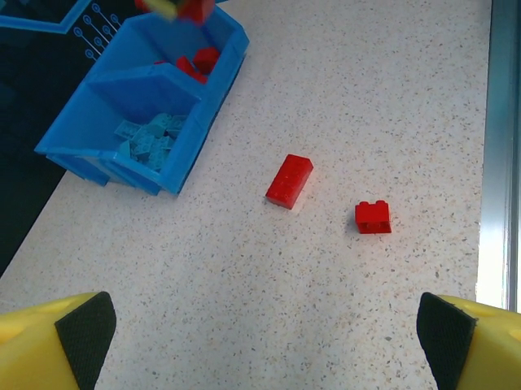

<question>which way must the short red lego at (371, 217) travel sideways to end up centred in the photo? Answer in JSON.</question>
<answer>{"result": "left"}</answer>
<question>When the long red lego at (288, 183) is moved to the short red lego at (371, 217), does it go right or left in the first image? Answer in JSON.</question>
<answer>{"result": "right"}</answer>
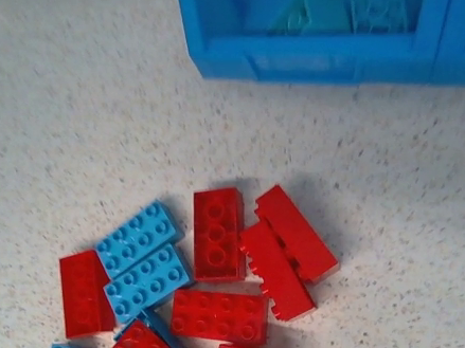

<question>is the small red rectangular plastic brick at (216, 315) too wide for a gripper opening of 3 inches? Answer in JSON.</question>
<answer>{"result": false}</answer>
